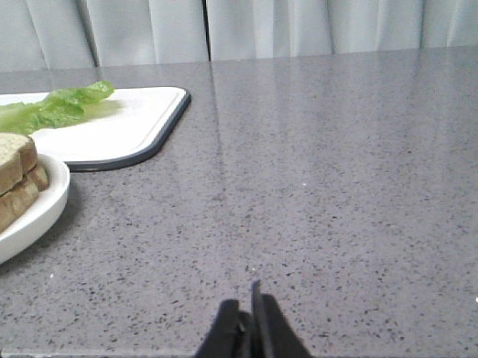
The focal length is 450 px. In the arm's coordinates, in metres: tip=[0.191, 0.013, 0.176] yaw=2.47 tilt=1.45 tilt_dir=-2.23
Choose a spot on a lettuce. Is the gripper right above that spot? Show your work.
Lettuce: pixel (61, 109)
Where the gripper would land: below the image
Error right in the image ≈ -0.198 m
Error up in the image ≈ 0.386 m
Image right, in the arm's axes = (cos(yaw), sin(yaw)) = (cos(2.47), sin(2.47)) = (-0.783, 0.622)
Image up, in the arm's axes = (-sin(yaw), cos(yaw)) = (-0.622, -0.783)
Move = error right × image right + error up × image up = -0.198 × (-0.783, 0.622) + 0.386 × (-0.622, -0.783) = (-0.085, -0.425) m
Goal = tip + move = (0.191, 0.013) + (-0.085, -0.425) = (0.106, -0.412) m
Distance to move = √((-0.085)² + (-0.425)²) = 0.433 m
Lined up (within 0.02 m)? 0.433 ≥ 0.02, so no
